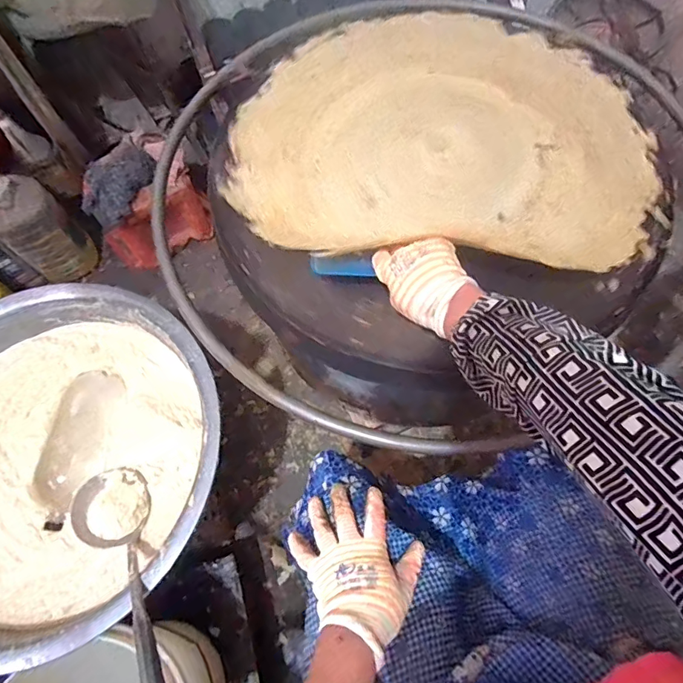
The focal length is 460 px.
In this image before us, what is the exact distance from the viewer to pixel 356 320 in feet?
1.830

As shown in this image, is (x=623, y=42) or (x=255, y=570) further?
(x=623, y=42)

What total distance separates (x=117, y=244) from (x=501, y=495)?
114.6cm

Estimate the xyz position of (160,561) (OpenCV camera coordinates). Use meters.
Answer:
(-0.237, 0.288, 0.596)

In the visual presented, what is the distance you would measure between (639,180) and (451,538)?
55.4 centimetres

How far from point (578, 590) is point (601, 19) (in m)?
1.287

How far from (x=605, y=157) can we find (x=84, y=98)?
1255 millimetres

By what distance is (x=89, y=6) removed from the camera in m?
0.970

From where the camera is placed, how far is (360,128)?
69.5cm

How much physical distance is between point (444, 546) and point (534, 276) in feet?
1.226

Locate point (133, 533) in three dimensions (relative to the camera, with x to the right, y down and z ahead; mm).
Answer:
(-306, 284, 675)

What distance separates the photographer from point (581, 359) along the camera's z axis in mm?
333

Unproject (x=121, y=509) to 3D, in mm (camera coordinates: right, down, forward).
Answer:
(-327, 252, 683)

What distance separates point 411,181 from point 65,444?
0.650m

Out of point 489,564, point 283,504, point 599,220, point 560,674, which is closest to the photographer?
point 560,674

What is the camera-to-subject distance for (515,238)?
0.593m

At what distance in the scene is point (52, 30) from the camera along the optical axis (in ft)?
3.188

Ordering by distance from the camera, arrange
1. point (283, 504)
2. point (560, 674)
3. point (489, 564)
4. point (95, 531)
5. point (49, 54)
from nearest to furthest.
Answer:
point (560, 674) → point (489, 564) → point (95, 531) → point (283, 504) → point (49, 54)

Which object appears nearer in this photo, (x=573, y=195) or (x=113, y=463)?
(x=573, y=195)

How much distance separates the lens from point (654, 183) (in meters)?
0.619

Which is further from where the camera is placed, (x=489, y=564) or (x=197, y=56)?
(x=197, y=56)

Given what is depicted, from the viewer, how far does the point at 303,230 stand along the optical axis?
60.4 cm

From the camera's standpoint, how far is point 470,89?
71.2cm
